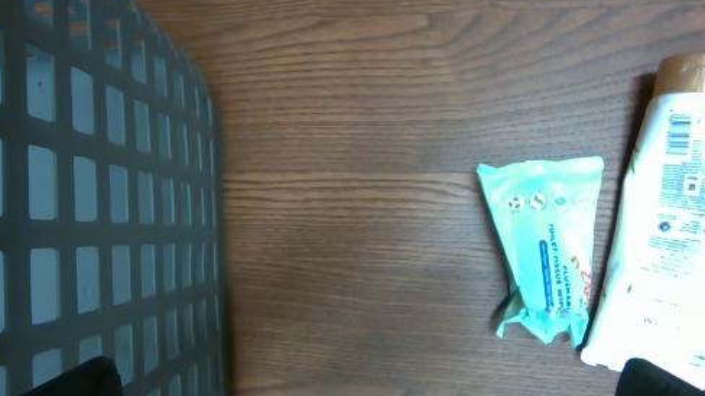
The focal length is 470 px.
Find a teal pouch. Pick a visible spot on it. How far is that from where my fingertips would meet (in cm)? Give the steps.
Where the fingertips would meet: at (355, 384), depth ≈ 9.5 cm
Teal pouch: at (539, 192), depth ≈ 31.5 cm
Ahead = object depth − fingertip depth = 31.5 − 9.5 = 22.0 cm
Right of the fingertips ≈ 12.1 cm
Down from the fingertips ≈ -5.1 cm
Total distance = √(ahead² + right² + down²) = √(22.0² + 12.1² + (-5.1)²) = 25.6 cm
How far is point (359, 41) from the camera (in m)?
0.366
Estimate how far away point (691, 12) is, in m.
0.331
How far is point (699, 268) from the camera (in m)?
0.295
